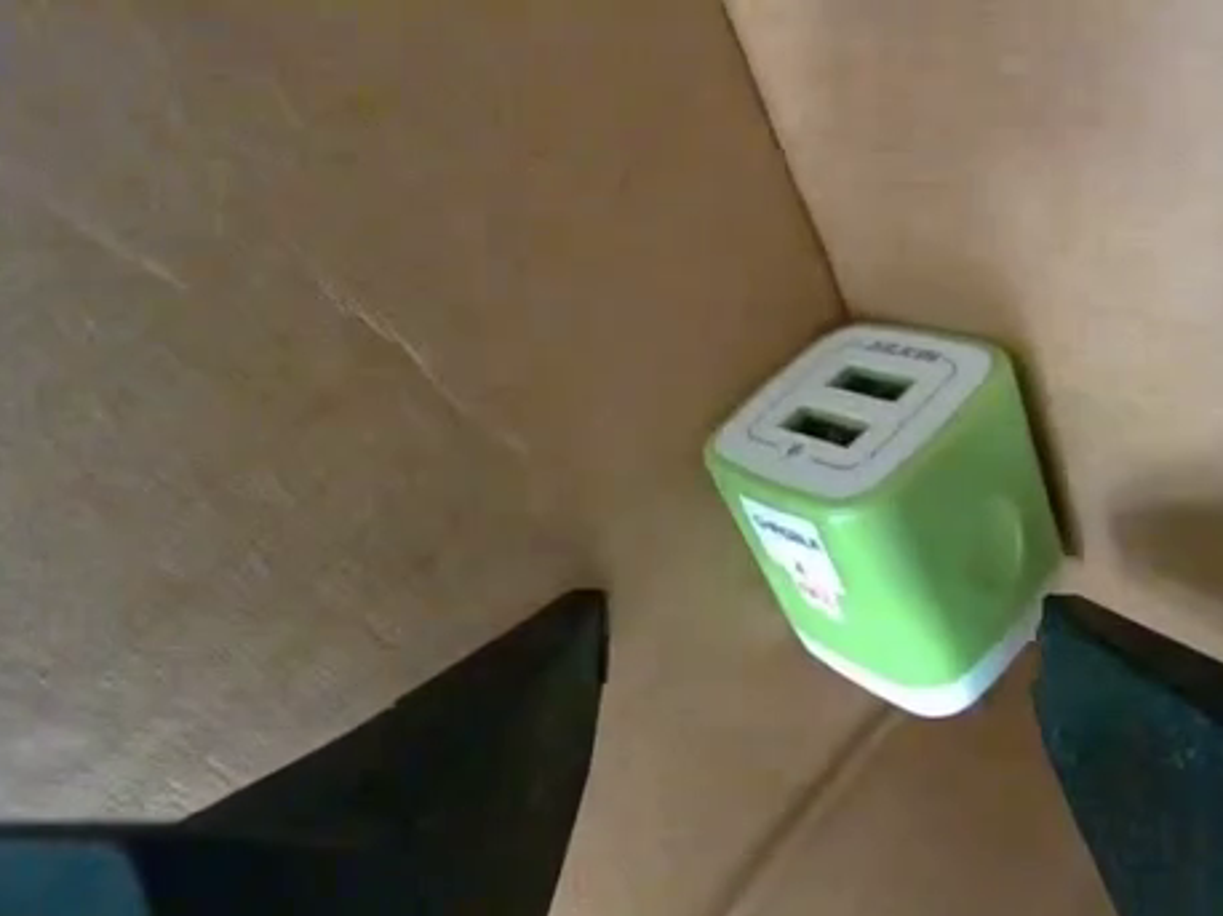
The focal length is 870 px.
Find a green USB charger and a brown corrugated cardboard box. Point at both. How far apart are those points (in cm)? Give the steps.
Green USB charger: pixel (890, 516), depth ~ 9.4 cm
Brown corrugated cardboard box: pixel (292, 321), depth ~ 8.4 cm
Gap across the image ~ 6.3 cm
Depth gap = 9.4 - 8.4 = 1.0 cm
Total distance = sqrt(gap across the image**2 + depth gap**2) = sqrt(6.3**2 + 1.0**2) = 6.4 cm
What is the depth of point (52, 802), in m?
0.082
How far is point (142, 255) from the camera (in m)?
0.076
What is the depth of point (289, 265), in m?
0.083
